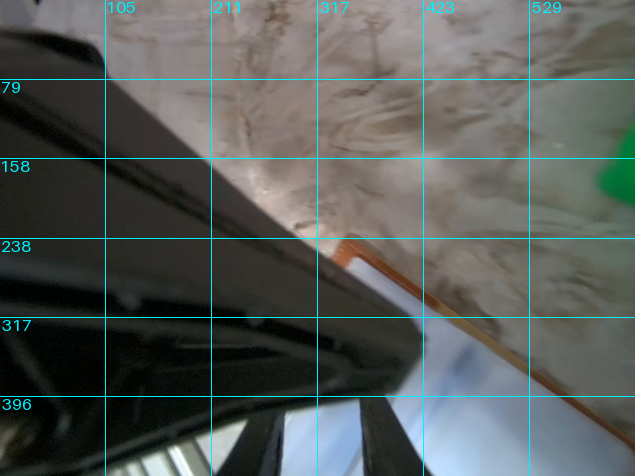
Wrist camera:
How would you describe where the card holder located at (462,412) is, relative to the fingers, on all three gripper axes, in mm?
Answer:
Right by 65 mm; down by 37 mm; forward by 16 mm.
